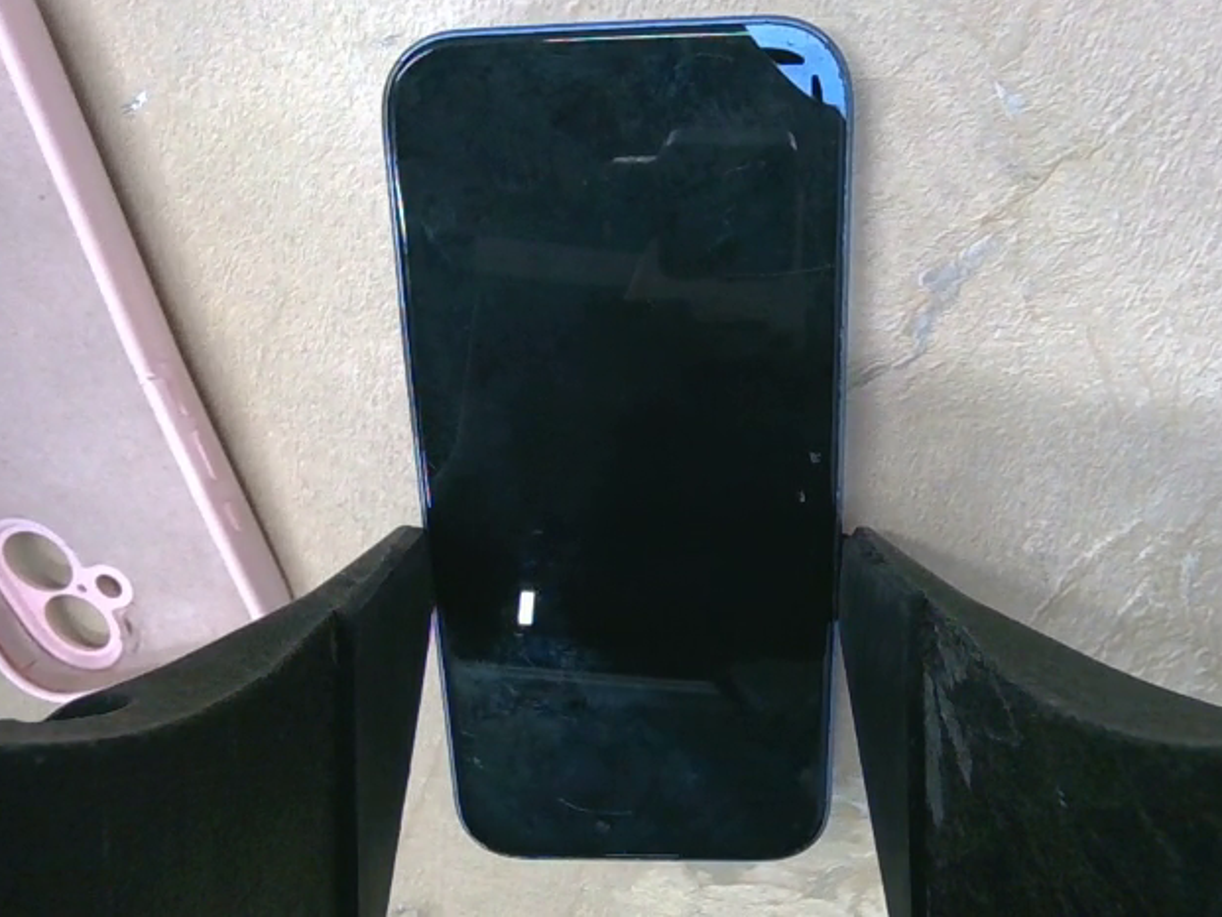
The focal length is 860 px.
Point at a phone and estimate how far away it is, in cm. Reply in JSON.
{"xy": [616, 154], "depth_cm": 12.7}
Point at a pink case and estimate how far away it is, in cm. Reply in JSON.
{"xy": [2, 386], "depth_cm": 19.1}
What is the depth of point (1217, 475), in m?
0.136
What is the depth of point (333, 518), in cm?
18.1
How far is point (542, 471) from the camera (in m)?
0.144
